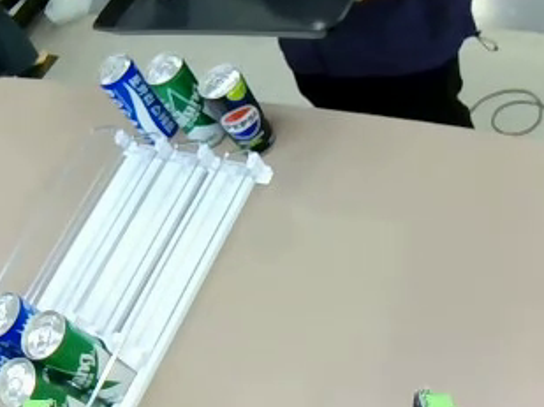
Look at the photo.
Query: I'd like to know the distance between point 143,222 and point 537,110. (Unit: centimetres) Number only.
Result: 137.4
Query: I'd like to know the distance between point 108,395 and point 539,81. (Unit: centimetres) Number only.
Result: 162.8
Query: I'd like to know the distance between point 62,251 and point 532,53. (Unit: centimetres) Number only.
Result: 160.5
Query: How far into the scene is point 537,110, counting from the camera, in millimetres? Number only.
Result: 1744
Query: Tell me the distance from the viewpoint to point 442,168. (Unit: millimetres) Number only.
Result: 672
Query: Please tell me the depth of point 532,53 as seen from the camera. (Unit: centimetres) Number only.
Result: 186.0
